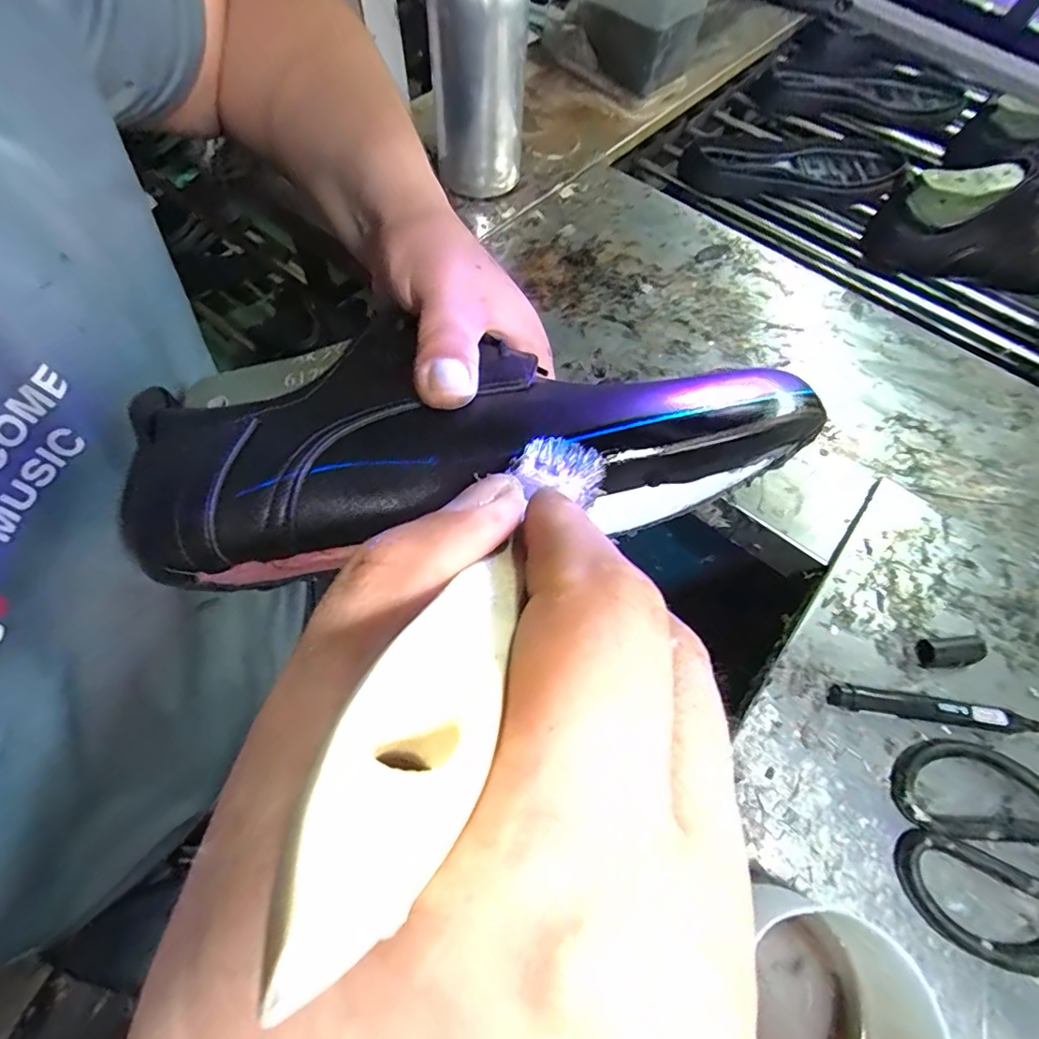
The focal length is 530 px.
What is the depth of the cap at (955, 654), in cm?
34.1
